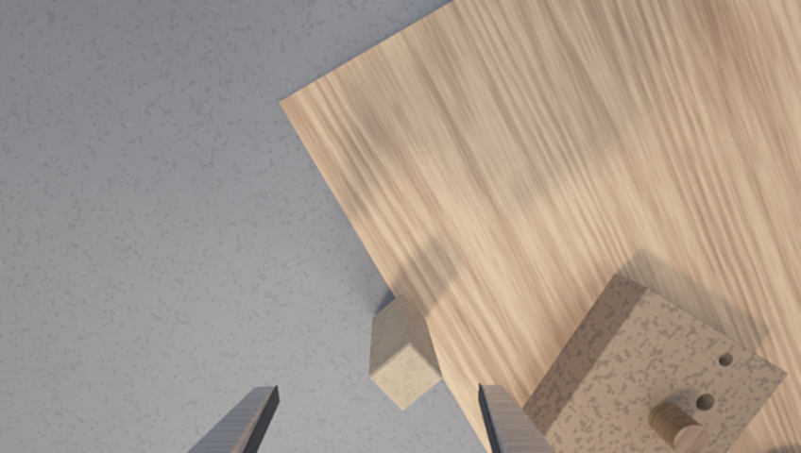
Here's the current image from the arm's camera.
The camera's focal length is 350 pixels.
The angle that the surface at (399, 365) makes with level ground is 0°.
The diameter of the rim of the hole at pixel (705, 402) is 1.0 centimetres.
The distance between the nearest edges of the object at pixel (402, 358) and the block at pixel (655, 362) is 7.8 centimetres.
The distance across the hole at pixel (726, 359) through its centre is 0.8 centimetres.
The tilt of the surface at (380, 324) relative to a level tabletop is 90°.
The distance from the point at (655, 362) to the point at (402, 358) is 13.6 centimetres.
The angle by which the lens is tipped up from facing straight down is 10°.
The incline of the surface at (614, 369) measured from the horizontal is 0°.
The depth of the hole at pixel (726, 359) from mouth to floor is 0.5 centimetres.
